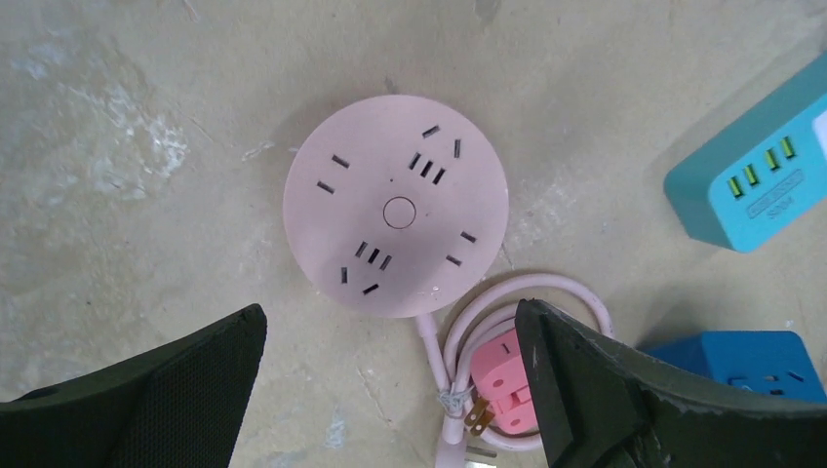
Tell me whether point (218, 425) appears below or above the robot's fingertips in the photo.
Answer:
Below
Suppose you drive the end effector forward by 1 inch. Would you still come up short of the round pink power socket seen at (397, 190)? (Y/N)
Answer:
Y
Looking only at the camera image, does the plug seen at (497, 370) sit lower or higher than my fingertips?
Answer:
Lower
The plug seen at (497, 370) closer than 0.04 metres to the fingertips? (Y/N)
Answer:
N
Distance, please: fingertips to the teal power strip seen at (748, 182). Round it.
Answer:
Around 0.19 metres
